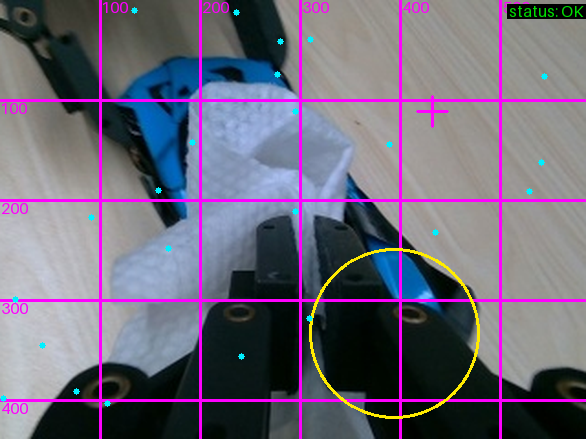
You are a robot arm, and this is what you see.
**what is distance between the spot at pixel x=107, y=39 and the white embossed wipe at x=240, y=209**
Roughly 139 millimeters.

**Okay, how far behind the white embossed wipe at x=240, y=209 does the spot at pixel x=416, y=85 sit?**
Roughly 122 millimeters.

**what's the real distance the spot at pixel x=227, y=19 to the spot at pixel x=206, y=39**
Roughly 20 millimeters.

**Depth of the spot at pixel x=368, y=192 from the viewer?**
Roughly 173 millimeters.

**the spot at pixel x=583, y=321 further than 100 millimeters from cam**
Yes.

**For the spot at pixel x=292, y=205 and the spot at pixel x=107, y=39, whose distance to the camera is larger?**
The spot at pixel x=107, y=39.

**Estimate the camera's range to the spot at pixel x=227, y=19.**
Roughly 201 millimeters.

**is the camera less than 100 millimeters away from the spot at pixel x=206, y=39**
No.

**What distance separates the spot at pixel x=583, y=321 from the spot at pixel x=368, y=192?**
Roughly 100 millimeters.

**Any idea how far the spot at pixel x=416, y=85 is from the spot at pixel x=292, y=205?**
Roughly 149 millimeters.

